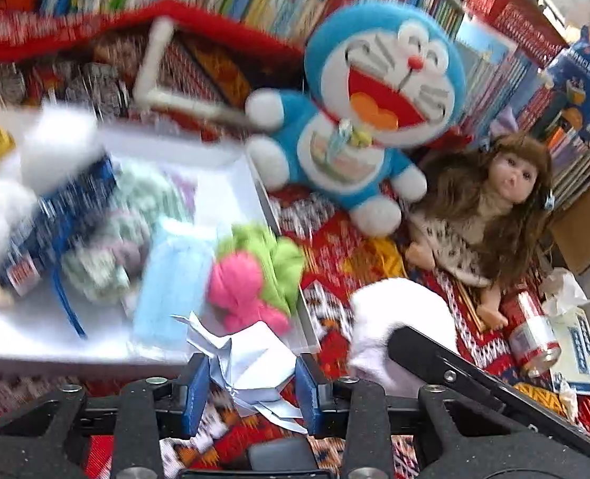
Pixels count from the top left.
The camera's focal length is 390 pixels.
**Question:** Camera-to-blue cat plush seen at (368, 99) range?
**Answer:** I'd say 36.2 centimeters.

**Question:** What's the z-distance of the white folded paper crane seen at (251, 363) from the camera?
**Answer:** I'd estimate 14.7 centimeters.

**Question:** So how far is the long-haired doll seen at (484, 210) from the can seen at (531, 331)?
**Answer:** About 17.2 centimeters, straight-line.

**Question:** How far away does the point at (289, 3) sit from the point where this was shot?
**Answer:** Estimated at 44.9 centimeters.

**Question:** Less than 90 centimeters between the lens and the tissue pack seen at (574, 336)? Write 1 for yes and 0 for no.
**Answer:** 1

